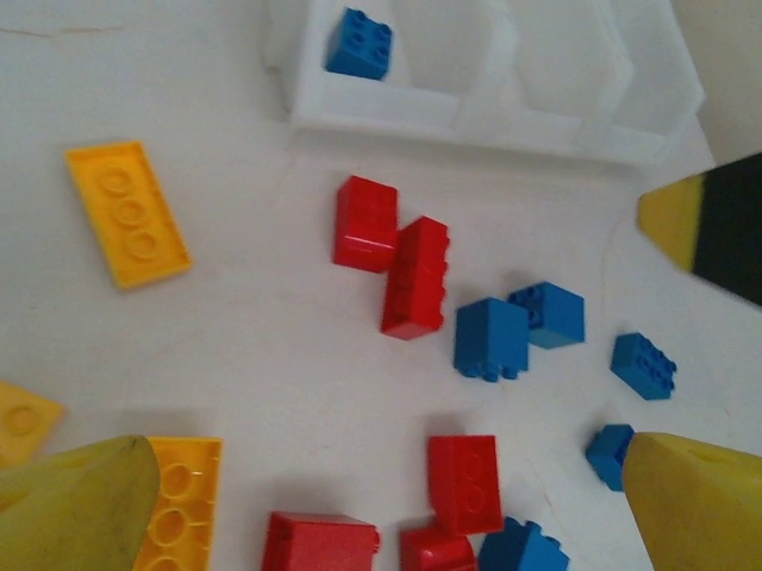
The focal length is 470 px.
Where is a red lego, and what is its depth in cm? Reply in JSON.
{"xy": [305, 541], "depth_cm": 18.5}
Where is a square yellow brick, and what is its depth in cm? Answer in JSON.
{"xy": [30, 415], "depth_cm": 14.8}
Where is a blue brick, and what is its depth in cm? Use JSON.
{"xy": [556, 309], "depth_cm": 29.7}
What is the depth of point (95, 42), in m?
0.23
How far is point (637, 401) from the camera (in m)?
0.36
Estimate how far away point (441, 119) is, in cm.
28.4
